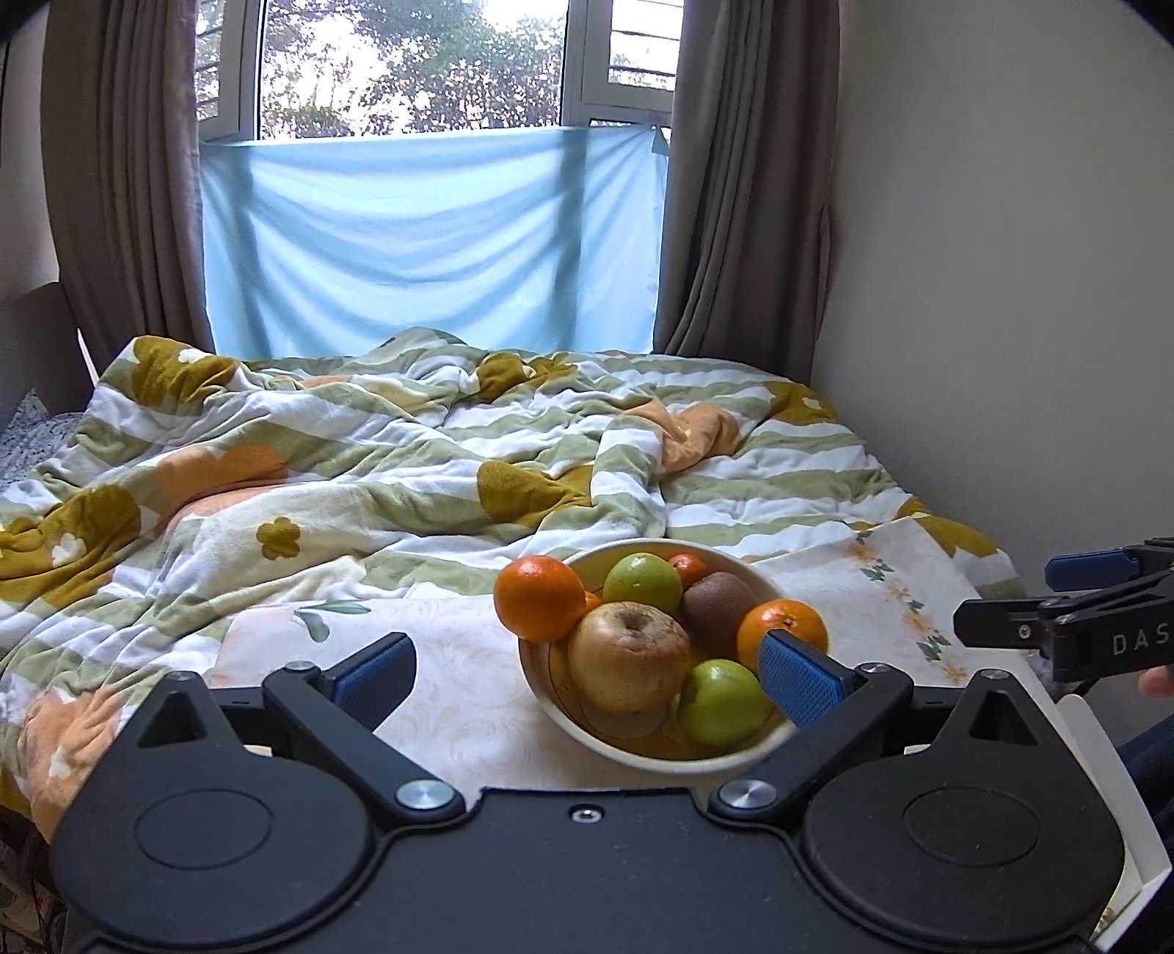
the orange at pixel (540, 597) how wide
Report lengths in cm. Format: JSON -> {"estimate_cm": 5.3}
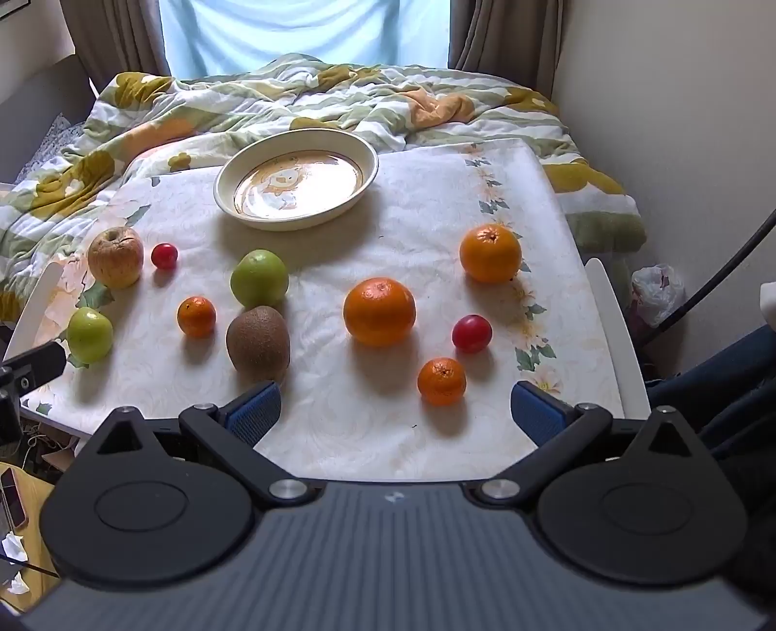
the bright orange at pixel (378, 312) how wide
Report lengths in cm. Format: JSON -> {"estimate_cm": 5.5}
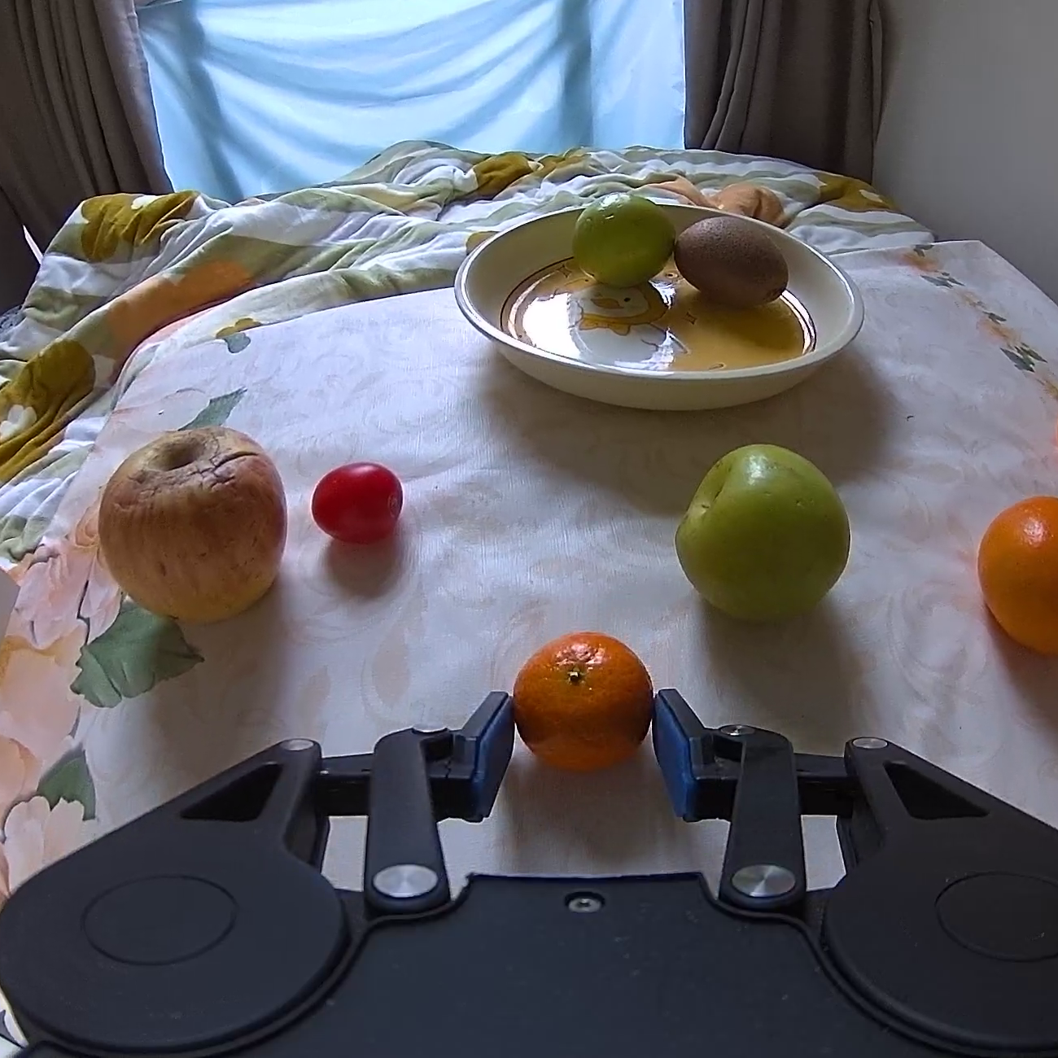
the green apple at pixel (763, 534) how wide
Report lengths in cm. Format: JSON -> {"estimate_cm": 4.8}
